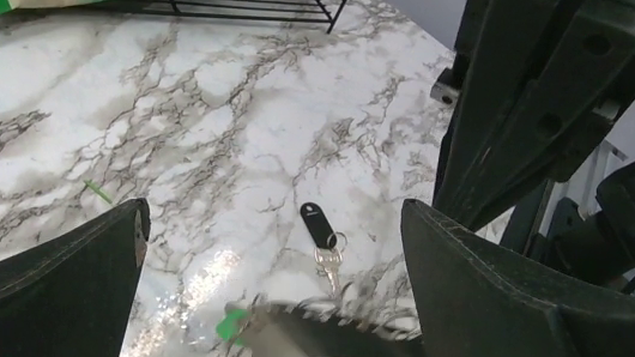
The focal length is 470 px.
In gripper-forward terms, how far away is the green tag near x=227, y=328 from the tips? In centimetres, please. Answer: Close to 3.2 centimetres.
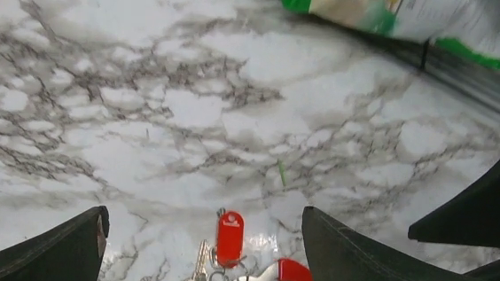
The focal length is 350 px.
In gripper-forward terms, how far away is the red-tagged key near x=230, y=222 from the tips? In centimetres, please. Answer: Close to 8.1 centimetres.
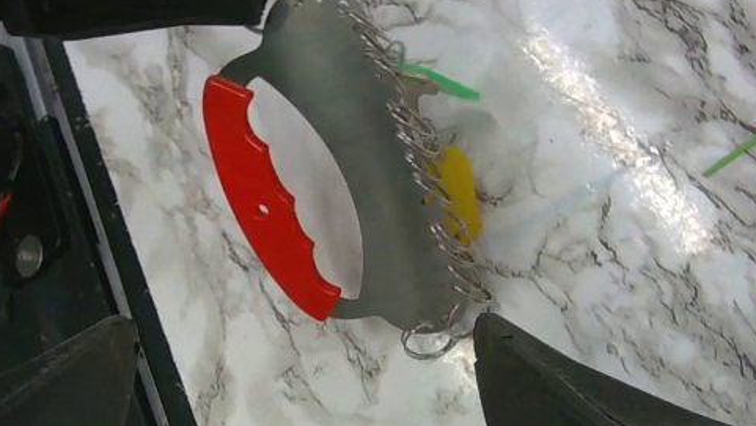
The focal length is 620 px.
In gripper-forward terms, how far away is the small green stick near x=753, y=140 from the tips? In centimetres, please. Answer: Close to 9.7 centimetres.
